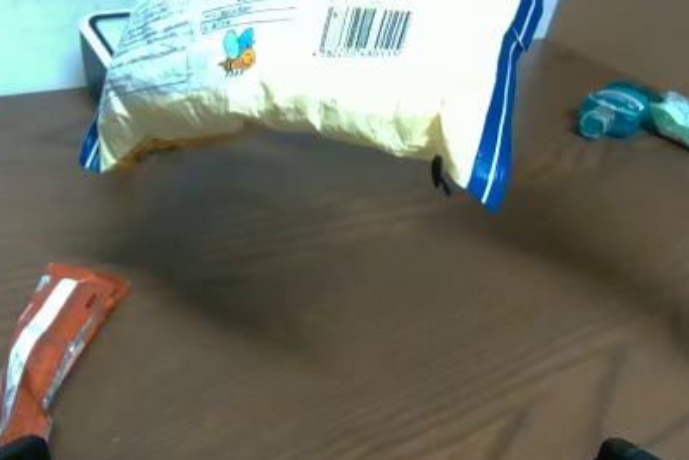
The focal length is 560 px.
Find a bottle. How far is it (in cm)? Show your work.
Pixel: (613, 111)
Edge pixels: (580, 112), (648, 108)
Size in the image = sqrt((648 - 580)**2 + (112 - 108)**2) = 68 px
Real size ~ 8.6 cm
Depth = focal length * real size / size in the image = 560 * 8.6 / 68 = 70.8 cm
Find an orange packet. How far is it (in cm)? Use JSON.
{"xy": [76, 296], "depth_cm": 35.6}
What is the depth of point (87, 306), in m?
0.351
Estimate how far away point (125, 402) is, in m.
0.309
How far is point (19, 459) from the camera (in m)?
0.091
